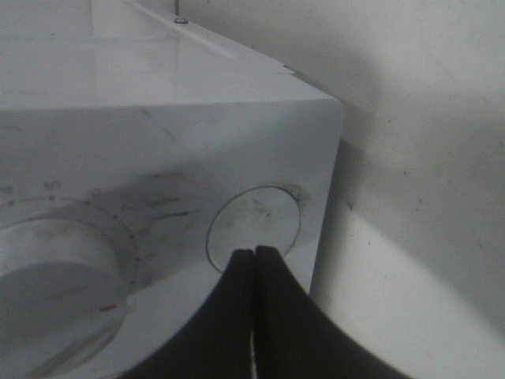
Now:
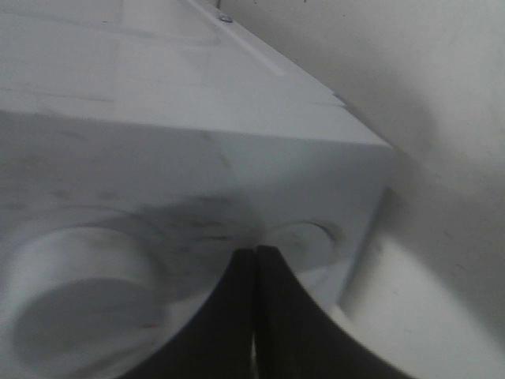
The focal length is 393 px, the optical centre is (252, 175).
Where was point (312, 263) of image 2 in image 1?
[281, 228]
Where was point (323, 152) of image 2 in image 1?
[268, 112]
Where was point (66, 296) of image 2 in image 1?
[22, 289]
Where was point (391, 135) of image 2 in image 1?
[342, 92]
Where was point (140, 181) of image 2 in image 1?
[82, 165]
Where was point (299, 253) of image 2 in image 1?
[266, 220]
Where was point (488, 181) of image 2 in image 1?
[434, 115]
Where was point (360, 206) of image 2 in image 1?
[318, 163]
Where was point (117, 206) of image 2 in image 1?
[63, 194]
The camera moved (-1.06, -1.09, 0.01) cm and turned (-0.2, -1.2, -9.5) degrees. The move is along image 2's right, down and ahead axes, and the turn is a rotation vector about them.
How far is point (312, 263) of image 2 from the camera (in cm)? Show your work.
Same point in image 1: (281, 228)
Lens distortion: small
Corrected for the turn = (281, 228) rotated by (0.2, 1.2, 9.5) degrees = (280, 231)
Parallax in x = 280 - 312 = -32 px
Pixels from centre = 280 - 252 = 28 px
Depth = (focal length * move right - pixels from centre * move ahead) / parallax = (393 * (-1.06) - 28 * 0.01) / (-32) = (-416.58 - 0.28) / (-32) = -416.86 / (-32) = 13.0 cm
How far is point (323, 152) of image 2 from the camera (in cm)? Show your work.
Same point in image 1: (268, 112)
Lens distortion: small
Corrected for the turn = (268, 112) rotated by (0.2, 1.2, 9.5) degrees = (287, 115)
Parallax in y = 115 - 152 = -37 px
Pixels from centre = 115 - 175 = -60 px
Depth = (focal length * move down - pixels from centre * move ahead) / parallax = (393 * (-1.09) - (-60) * 0.01) / (-37) = (-428.37 - (-0.6)) / (-37) = -427.77 / (-37) = 11.6 cm
